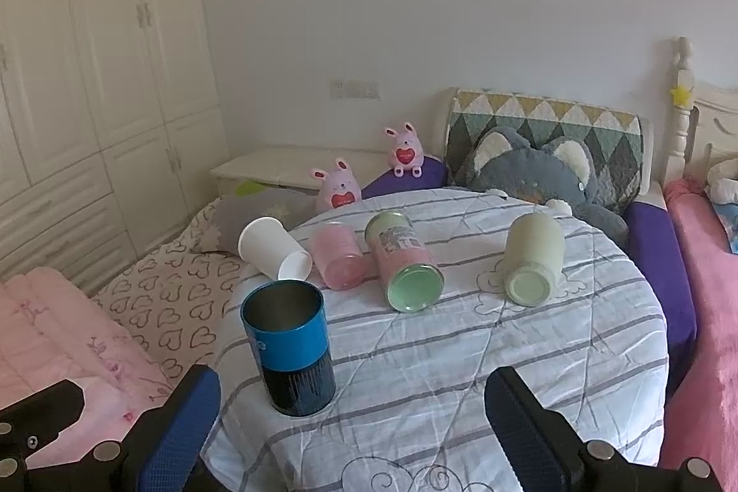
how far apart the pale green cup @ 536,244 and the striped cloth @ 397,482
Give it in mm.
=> 298
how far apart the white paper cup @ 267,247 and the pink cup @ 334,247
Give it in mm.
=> 87
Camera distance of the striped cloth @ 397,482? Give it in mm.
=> 279
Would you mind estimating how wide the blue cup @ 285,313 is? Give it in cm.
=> 5.8
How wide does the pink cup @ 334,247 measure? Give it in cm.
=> 5.7
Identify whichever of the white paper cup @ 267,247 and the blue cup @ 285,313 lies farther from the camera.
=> white paper cup
